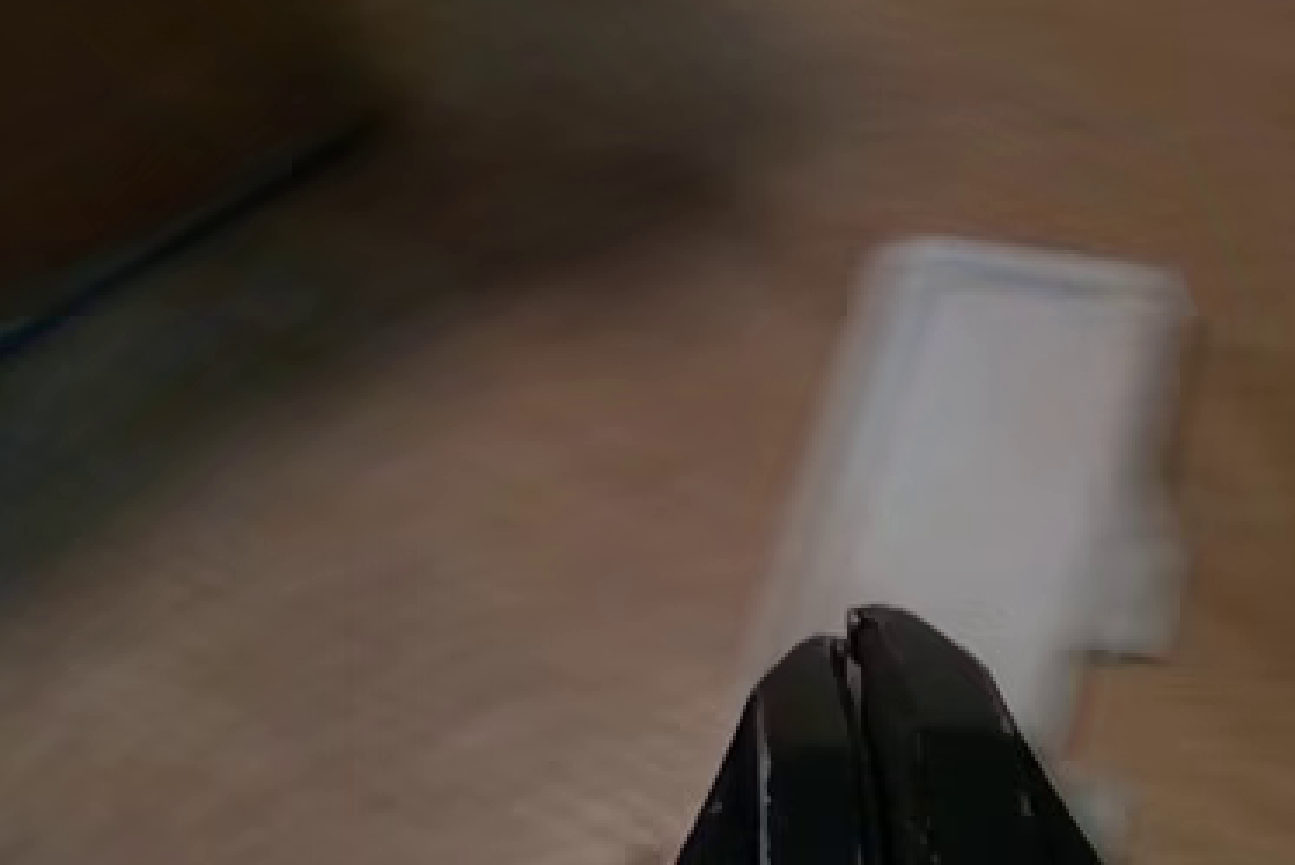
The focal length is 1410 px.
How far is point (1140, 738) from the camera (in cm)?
10.7
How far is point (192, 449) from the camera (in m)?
0.136
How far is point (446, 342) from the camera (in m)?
0.136
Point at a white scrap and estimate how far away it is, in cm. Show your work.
Location: (998, 449)
Endpoints: (811, 436), (1177, 530)
Size in pixels = √((1177 - 811)² + (530 - 436)²) = 378 px
True size ≈ 3.2 cm
Depth = focal length × true size / size in pixels = 1410 × 3.2 / 378 = 11.9 cm
